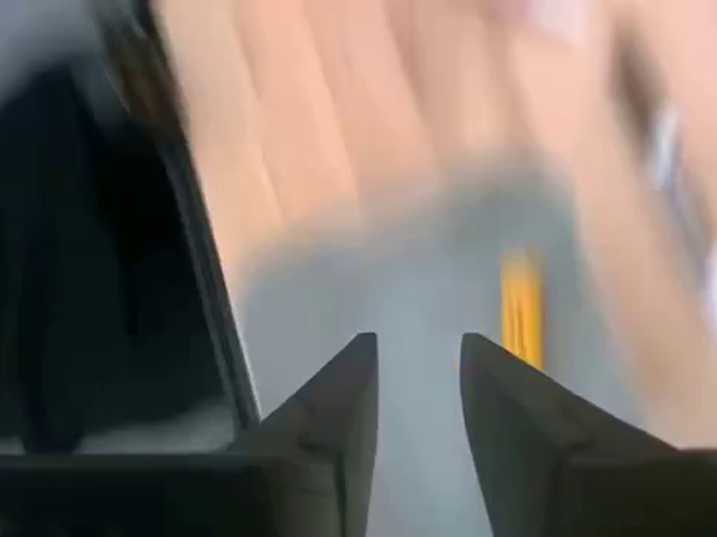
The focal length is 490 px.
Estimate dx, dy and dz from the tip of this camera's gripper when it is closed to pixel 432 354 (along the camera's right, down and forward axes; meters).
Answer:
(0.025, 0.027, 0.152)

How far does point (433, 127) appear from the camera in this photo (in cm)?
27.6

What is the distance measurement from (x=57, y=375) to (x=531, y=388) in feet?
1.266

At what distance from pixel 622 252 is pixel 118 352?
1.073ft

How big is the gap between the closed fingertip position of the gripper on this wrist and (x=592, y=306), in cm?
15.9

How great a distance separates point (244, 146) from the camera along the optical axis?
1.079 feet

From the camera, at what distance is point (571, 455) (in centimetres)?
5.8

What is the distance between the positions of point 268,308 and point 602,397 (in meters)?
0.195

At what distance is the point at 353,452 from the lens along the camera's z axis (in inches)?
2.50

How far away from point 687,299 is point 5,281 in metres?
0.463

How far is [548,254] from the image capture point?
0.243 m

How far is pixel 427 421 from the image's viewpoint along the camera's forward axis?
258 mm

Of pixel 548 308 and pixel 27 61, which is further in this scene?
pixel 27 61

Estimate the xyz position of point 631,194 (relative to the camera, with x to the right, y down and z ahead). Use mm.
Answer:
(133, -36, 230)

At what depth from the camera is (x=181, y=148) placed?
1.138 ft

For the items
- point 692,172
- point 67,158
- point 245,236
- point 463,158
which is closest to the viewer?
point 692,172

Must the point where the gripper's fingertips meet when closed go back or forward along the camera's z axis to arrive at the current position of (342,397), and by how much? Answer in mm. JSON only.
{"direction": "back", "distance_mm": 36}

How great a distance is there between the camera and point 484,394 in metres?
0.087

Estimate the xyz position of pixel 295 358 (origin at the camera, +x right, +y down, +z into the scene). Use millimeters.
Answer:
(-38, 55, 295)

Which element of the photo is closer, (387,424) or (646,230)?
(646,230)

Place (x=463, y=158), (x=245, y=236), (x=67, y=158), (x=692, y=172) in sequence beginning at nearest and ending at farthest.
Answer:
1. (x=692, y=172)
2. (x=463, y=158)
3. (x=245, y=236)
4. (x=67, y=158)

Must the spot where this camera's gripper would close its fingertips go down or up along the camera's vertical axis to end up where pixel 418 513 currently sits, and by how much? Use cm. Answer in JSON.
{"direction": "down", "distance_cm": 11.1}

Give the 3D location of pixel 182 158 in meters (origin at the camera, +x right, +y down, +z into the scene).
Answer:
(-0.123, -0.078, 0.347)

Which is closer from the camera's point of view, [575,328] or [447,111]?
[575,328]

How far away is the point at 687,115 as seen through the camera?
224mm

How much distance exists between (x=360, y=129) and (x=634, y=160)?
15.1 centimetres

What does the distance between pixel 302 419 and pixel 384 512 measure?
8.95 inches
